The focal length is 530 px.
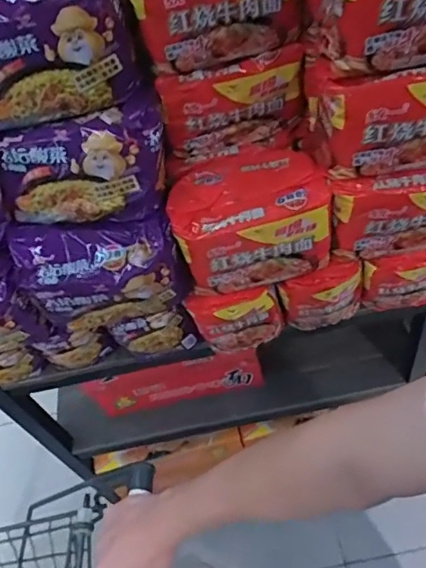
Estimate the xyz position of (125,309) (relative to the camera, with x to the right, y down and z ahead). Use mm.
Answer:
(-121, 35, 728)

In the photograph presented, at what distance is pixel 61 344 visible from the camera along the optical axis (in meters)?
0.784

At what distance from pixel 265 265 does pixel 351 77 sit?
0.265 m

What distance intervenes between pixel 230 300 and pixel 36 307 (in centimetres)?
26.6

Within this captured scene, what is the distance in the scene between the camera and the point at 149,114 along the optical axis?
61.9cm

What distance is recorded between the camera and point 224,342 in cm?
81.6

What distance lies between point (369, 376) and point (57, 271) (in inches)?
28.12

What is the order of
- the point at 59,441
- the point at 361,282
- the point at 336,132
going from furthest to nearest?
1. the point at 59,441
2. the point at 361,282
3. the point at 336,132

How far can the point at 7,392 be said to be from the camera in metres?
0.895

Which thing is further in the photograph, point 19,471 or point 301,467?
point 19,471

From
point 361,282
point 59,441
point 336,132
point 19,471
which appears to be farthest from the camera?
point 19,471

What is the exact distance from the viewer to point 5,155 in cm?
62.6

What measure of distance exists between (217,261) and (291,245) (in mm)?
100

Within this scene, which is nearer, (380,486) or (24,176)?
(380,486)

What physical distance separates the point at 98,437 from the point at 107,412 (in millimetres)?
54

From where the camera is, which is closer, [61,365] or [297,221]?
[297,221]

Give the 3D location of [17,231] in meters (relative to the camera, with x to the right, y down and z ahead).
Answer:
(-0.250, -0.068, 0.670)

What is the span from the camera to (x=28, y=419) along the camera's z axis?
38.82 inches

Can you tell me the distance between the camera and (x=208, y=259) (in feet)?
2.256

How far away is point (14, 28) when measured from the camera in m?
0.542

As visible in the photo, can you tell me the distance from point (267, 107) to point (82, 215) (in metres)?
0.289

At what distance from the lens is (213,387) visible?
110.5cm

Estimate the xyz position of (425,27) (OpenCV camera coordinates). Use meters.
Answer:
(0.209, -0.252, 0.508)
